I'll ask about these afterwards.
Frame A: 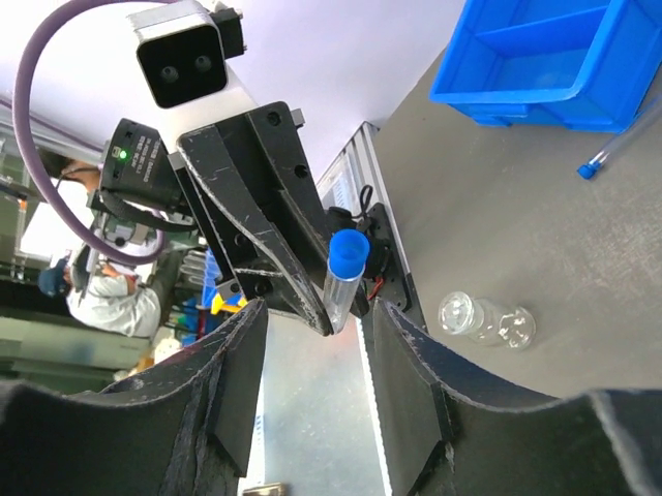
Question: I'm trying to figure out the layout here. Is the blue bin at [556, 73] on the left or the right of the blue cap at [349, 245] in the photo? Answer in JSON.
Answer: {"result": "right"}

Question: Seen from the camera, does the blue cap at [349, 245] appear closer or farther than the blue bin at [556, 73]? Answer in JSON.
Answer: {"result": "closer"}

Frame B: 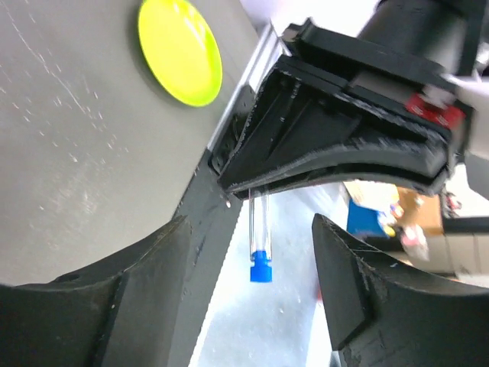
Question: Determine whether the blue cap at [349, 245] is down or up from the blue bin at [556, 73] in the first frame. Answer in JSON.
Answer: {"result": "down"}

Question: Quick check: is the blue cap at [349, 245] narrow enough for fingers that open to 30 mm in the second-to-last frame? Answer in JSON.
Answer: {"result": true}

